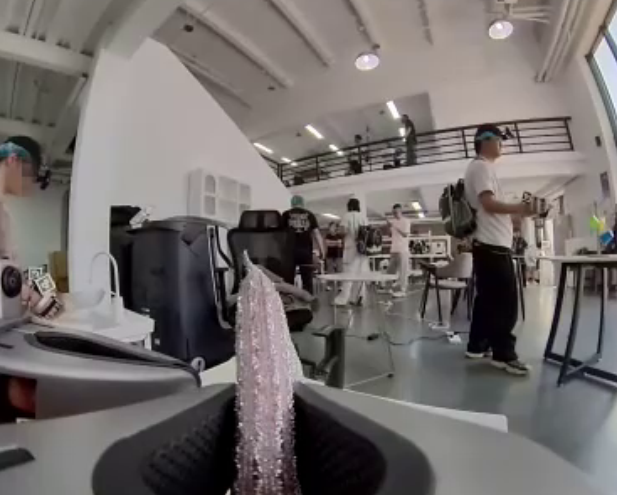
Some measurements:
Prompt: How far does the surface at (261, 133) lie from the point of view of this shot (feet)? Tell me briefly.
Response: 22.7 feet from the camera.

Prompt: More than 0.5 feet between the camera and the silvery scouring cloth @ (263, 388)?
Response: Nope

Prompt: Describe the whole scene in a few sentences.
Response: A gripper in the foreground holds a shiny, pinkish-silver piece of cloth upright. Behind it is a bright, open room with a grey floor, tables, chairs and several people standing about. An upper level with a dark railing runs along the back.

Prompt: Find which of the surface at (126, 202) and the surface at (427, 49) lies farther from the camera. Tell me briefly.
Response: The surface at (427, 49) is the farther one.

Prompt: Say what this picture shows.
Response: The picture shows a gripper holding a glittery cloth in a large, white-walled workspace with people, tables and chairs.

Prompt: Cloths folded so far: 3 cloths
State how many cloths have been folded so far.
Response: So far, 3 cloths have been folded.

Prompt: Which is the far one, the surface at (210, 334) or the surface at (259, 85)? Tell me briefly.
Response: The surface at (259, 85), it's more distant.

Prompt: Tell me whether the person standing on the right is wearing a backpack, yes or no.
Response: Yes, a green one.

